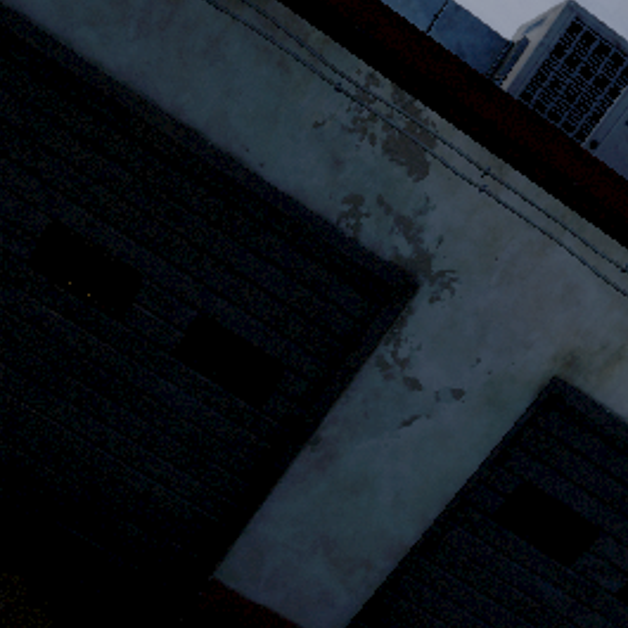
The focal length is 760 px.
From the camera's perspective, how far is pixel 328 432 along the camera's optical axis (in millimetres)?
4909

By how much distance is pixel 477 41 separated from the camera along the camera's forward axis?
580 centimetres

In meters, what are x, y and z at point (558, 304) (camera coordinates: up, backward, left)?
(0.00, -4.87, -1.42)

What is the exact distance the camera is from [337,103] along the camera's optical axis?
15.1 feet

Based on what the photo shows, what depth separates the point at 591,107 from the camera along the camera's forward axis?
564cm

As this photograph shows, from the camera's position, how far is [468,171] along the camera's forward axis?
471 cm

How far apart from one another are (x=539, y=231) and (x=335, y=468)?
72.8 inches

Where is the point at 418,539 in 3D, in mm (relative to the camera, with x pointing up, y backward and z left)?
(-1537, -5075, -698)

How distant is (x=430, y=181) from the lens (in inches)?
185

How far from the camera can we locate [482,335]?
4.87m

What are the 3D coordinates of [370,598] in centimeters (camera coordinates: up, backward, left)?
(-204, -525, -41)

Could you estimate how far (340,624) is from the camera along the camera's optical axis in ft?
16.9

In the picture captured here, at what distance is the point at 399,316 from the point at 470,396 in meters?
0.68

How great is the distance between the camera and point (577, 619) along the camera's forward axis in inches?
214

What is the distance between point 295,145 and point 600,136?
2250 mm

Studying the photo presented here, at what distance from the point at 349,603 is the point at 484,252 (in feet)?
8.12
